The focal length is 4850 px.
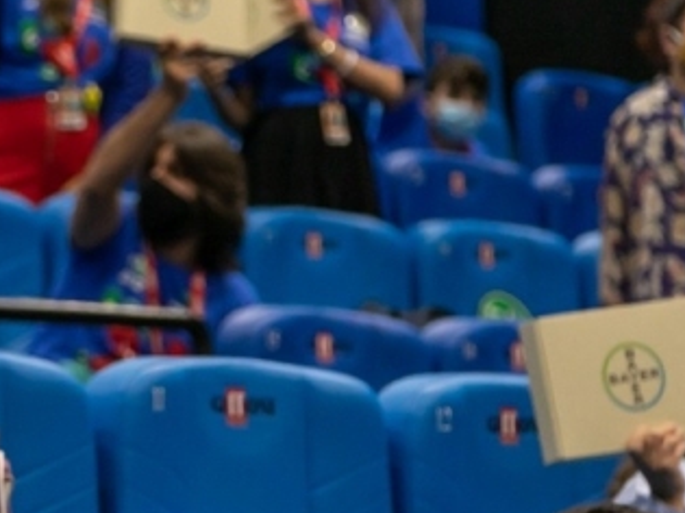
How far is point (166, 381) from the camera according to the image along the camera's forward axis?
7074 millimetres

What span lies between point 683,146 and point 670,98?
0.15 meters

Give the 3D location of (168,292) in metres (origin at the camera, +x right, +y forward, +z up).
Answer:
(-0.30, 8.41, -0.06)

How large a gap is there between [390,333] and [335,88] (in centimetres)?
209

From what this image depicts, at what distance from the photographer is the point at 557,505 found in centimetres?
777

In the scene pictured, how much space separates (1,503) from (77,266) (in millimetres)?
2321

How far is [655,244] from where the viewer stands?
9.33 meters

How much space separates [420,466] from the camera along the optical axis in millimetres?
7529

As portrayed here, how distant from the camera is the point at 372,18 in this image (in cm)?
1081

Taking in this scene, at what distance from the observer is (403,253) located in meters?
10.5

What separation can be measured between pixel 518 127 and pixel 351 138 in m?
4.38

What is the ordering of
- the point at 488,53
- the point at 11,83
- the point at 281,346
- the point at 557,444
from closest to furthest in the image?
the point at 557,444 < the point at 281,346 < the point at 11,83 < the point at 488,53

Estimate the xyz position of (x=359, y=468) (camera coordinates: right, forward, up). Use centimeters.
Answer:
(3, 735, -32)

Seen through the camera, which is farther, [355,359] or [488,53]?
[488,53]

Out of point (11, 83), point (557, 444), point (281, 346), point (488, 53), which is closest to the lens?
point (557, 444)

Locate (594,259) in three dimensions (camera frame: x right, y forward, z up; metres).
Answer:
(0.59, 11.29, -0.01)

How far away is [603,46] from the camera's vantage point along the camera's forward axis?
16849 millimetres

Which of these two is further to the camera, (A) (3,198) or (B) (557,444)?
(A) (3,198)

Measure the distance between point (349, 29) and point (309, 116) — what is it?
0.83 ft

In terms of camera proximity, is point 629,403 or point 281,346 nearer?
point 629,403

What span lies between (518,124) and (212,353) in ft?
23.8

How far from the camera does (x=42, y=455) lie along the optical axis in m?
6.90

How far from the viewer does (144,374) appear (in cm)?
709
